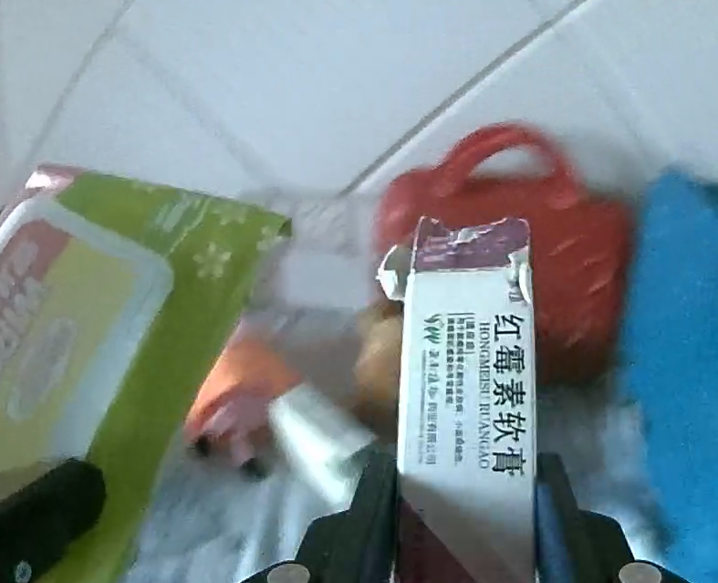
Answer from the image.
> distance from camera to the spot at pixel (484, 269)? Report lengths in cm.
12.3 centimetres
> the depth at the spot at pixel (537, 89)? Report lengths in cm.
64.6 centimetres
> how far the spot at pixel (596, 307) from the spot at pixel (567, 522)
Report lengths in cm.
56.3 centimetres
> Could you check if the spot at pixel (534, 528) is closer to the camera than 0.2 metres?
Yes
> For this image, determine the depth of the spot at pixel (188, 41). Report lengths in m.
0.641 metres
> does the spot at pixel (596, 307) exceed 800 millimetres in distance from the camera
No
